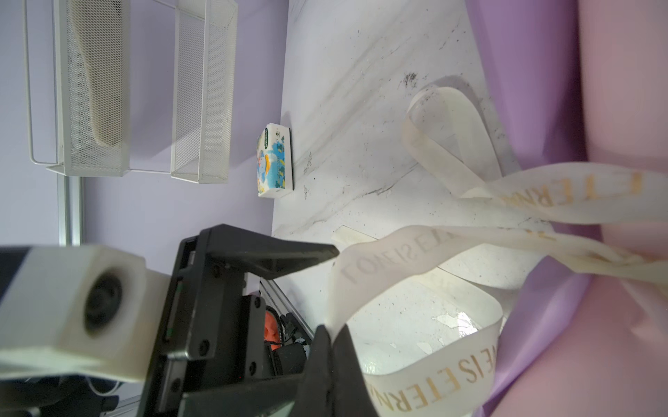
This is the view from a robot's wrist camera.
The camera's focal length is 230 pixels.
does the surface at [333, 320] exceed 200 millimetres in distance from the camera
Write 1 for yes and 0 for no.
0
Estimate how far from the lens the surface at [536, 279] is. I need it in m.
About 0.124 metres
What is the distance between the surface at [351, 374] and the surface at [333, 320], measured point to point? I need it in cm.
About 2.1 centimetres
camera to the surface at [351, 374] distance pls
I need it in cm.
About 6.7 centimetres
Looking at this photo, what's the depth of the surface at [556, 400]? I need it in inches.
About 4.2 inches
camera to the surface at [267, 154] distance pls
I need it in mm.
About 505 millimetres
